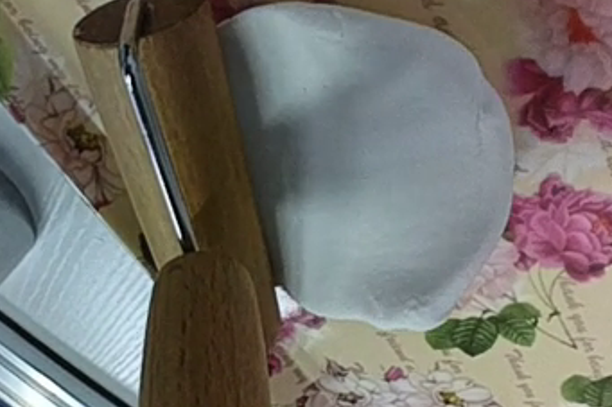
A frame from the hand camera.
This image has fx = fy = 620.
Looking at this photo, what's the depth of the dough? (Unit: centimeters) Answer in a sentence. Its depth is about 12.9 cm.
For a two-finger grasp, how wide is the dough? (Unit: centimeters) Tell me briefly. About 6.0 cm across.
